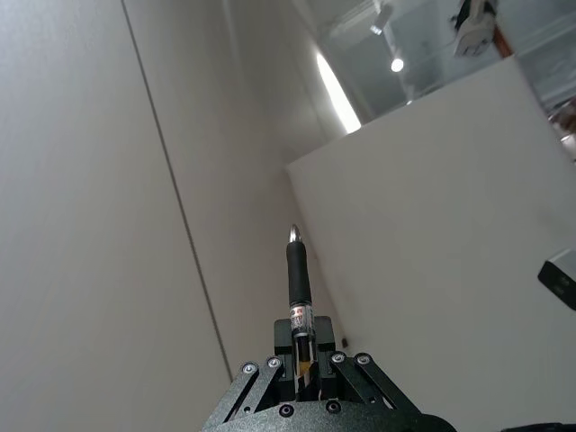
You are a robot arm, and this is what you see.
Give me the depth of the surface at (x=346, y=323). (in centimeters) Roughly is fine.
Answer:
~84 cm.
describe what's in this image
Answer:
A black gripper holds a pen with its silver tip pointing away from the camera, against plain pale panels, with lights on the ceiling at the top right.
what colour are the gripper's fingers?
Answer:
The gripper's fingers are black.
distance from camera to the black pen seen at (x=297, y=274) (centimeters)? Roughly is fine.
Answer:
~18 cm.
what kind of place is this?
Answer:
indoors, next to plain pale panels
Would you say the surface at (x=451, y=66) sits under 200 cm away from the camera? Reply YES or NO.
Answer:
NO.
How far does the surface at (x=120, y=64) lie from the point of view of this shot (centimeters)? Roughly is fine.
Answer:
~52 cm.
